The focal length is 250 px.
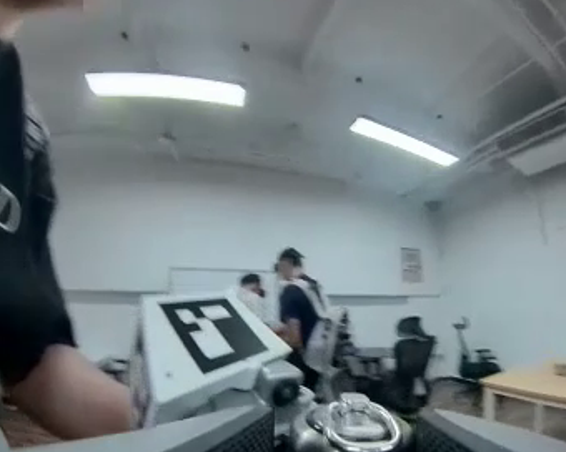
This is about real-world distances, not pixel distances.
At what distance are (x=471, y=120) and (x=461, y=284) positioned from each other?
2.45 meters

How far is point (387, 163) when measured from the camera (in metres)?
3.51

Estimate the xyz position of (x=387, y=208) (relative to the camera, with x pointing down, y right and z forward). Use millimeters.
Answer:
(-333, 1644, 3866)

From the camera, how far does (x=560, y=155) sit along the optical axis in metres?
1.77

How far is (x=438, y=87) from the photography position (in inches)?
90.02

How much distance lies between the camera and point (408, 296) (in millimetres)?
3466

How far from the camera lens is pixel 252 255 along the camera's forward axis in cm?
319.2

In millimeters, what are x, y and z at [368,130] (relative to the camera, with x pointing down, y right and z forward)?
(-896, 738, 2215)

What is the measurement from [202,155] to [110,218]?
1.35 metres

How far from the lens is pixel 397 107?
2.65 m

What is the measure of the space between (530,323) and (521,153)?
6.876 ft

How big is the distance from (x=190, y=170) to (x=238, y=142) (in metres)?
0.70

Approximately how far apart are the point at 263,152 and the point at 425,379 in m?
3.25

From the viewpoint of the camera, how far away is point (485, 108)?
232.3 cm

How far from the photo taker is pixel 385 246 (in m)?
3.64

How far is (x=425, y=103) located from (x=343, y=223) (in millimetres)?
1890

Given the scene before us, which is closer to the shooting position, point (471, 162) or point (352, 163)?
point (471, 162)

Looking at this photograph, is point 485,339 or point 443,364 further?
point 443,364

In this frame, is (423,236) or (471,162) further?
(423,236)

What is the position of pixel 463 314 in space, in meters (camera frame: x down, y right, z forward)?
(1.292, 2.811, 3.091)

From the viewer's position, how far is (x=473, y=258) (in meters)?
3.12
